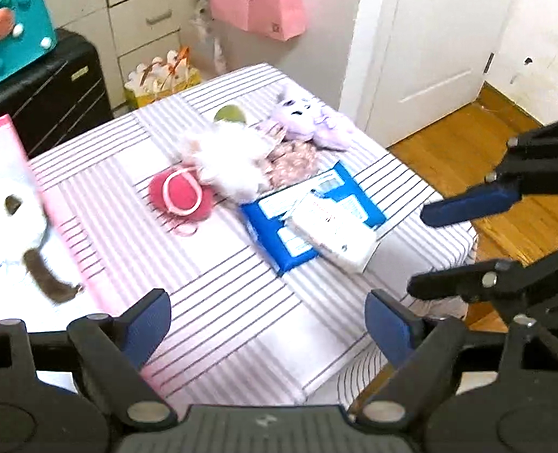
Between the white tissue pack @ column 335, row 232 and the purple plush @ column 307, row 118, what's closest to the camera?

the white tissue pack

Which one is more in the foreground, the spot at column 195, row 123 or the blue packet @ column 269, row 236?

the blue packet @ column 269, row 236

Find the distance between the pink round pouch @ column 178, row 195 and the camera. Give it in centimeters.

36.4 cm

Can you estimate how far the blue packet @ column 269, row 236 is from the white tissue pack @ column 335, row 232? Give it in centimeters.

5.9 cm

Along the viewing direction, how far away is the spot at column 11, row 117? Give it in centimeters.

73.1 cm

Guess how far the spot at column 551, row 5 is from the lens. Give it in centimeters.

111.2 cm

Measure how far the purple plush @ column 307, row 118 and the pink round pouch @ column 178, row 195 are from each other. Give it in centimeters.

17.3 cm

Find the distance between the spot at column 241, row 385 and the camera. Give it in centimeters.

29.6 cm

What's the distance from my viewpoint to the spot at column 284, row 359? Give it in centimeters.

31.1 cm

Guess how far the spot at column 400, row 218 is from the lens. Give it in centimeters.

40.6 cm

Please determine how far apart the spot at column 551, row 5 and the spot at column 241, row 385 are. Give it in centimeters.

167.6 cm

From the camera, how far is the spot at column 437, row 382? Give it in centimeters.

6.8 cm

